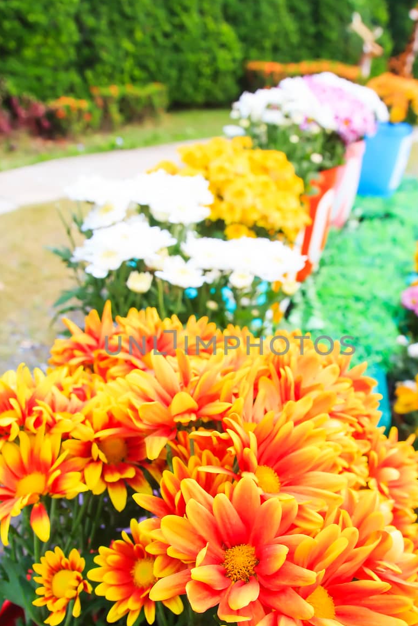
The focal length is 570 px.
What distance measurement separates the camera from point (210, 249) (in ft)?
4.40

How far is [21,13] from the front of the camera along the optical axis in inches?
270

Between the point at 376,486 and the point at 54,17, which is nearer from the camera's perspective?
the point at 376,486

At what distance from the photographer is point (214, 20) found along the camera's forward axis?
9.60m

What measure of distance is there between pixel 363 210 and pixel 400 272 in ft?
2.98

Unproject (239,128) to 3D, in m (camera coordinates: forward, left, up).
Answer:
(2.83, -0.15, 0.89)

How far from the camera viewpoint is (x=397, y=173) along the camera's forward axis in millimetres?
4556

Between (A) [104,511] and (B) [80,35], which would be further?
(B) [80,35]

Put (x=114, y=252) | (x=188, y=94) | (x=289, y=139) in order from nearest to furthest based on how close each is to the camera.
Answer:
(x=114, y=252) < (x=289, y=139) < (x=188, y=94)

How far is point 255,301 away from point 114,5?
7.61 metres

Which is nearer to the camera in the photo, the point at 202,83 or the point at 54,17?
the point at 54,17

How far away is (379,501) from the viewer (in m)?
0.70

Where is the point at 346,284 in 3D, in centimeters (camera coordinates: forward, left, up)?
(273, -66, 13)

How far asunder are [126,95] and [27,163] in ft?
8.38

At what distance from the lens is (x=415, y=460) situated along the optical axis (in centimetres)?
91

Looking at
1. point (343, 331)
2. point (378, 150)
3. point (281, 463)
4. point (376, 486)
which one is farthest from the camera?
point (378, 150)

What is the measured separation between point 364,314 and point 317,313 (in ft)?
0.94

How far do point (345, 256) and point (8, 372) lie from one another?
2.55m

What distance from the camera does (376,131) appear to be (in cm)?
421

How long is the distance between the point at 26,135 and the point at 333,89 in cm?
466

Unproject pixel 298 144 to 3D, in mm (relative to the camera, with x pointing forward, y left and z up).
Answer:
(2755, -426, 796)

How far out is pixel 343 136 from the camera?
126 inches

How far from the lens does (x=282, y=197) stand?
73.7 inches
